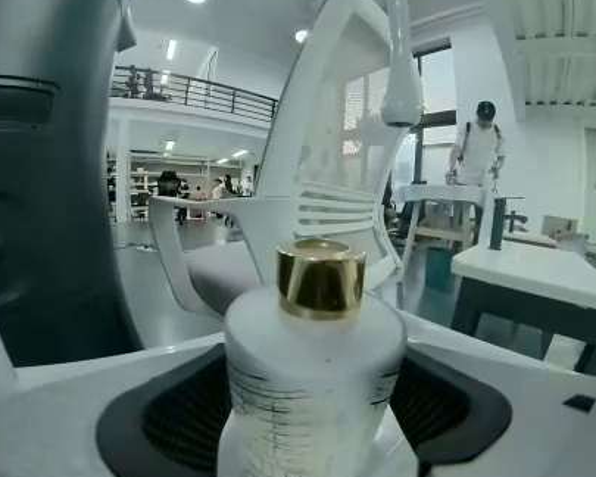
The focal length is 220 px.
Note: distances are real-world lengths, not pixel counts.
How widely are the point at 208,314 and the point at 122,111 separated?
17.845 feet

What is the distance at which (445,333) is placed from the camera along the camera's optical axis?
149mm

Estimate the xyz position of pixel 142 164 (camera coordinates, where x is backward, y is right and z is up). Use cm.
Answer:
(-477.0, -388.8, 182.2)

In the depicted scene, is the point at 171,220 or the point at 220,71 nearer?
the point at 171,220

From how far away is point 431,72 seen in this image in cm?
379.4

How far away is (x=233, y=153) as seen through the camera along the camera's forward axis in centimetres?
585.8

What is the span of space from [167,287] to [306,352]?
1.724 metres

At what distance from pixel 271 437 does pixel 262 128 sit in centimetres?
643.1

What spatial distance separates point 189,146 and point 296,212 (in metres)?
6.089

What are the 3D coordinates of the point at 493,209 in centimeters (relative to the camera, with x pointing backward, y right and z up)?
(-58.8, 66.0, 9.7)

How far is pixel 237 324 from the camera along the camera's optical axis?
0.082 metres

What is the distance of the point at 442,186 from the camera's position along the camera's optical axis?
120.7 centimetres

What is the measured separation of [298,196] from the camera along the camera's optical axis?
0.327 meters

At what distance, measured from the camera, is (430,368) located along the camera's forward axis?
0.070m

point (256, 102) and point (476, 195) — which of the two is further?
point (256, 102)

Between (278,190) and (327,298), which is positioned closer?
(327,298)

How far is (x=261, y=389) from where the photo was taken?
0.235 feet

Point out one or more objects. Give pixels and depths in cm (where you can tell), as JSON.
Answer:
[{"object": "gold cap", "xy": [320, 278], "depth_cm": 7.8}, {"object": "dark bin", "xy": [33, 143]}, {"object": "bottle", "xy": [309, 401], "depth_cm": 6.8}]
